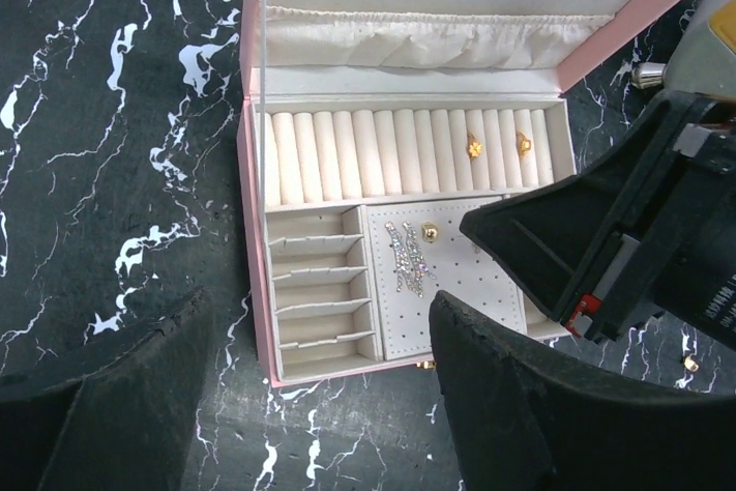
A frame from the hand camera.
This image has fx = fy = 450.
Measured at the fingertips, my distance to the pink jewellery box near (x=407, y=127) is 188 millimetres.
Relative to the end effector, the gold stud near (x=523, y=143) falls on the right.
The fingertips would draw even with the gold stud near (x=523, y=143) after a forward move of 178 millimetres.
